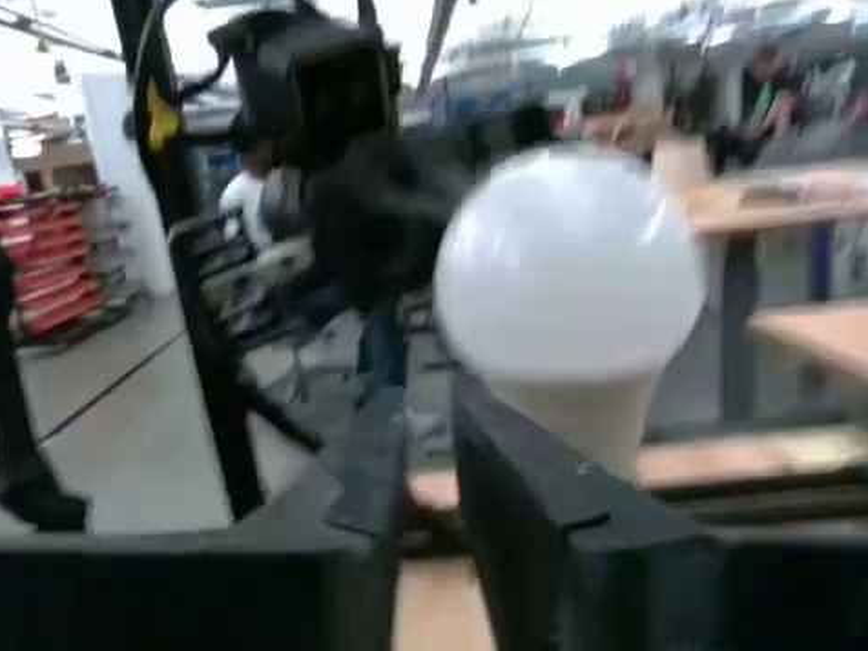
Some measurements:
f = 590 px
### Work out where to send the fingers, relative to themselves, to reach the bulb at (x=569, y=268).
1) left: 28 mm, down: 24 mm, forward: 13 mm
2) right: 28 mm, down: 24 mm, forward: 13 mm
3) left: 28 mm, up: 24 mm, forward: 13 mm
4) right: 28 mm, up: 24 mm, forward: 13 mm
4

